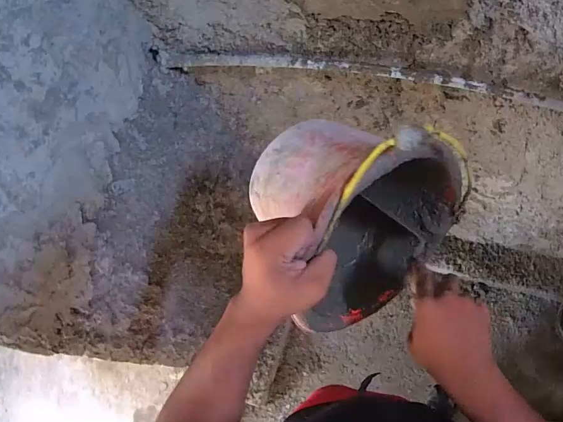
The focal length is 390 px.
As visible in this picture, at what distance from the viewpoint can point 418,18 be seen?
62.6 centimetres

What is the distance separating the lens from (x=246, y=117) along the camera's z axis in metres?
1.217

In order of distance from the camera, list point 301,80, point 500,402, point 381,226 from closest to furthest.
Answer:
point 500,402
point 381,226
point 301,80

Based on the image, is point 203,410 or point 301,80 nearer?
point 203,410

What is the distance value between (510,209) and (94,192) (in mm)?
1227

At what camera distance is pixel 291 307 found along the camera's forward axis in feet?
1.211

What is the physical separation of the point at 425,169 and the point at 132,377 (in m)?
1.764

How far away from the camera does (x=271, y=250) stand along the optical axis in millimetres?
348

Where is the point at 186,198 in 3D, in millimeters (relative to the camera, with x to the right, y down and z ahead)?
(-289, -42, 1157)

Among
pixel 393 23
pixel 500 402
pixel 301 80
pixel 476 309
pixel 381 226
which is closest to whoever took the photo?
pixel 500 402

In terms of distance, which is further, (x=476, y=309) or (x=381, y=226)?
(x=381, y=226)

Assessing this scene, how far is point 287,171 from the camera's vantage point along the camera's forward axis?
46.9 centimetres

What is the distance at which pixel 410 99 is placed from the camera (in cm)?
88.5

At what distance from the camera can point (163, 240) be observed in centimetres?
108.3

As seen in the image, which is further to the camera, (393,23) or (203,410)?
(393,23)

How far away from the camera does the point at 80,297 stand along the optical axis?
31.86 inches

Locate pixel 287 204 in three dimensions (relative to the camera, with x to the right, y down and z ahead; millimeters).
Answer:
(7, -8, 461)

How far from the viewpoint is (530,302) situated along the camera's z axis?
128.3cm

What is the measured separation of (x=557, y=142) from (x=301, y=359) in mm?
1237

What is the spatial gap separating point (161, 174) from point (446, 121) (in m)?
0.763

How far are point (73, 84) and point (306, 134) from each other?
1.824ft

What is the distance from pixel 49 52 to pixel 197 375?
2.252 ft

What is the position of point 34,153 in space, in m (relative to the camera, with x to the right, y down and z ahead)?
(-0.499, -0.131, 0.665)
